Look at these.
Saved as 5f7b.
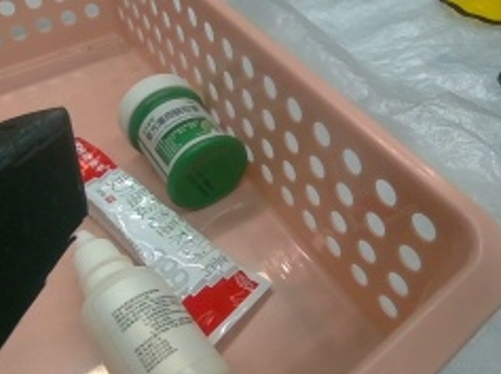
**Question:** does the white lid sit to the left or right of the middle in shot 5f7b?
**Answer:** left

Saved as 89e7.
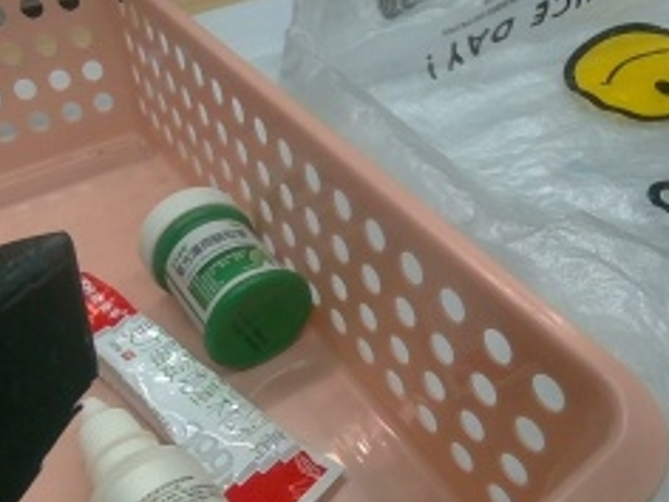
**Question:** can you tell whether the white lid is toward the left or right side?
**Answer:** left

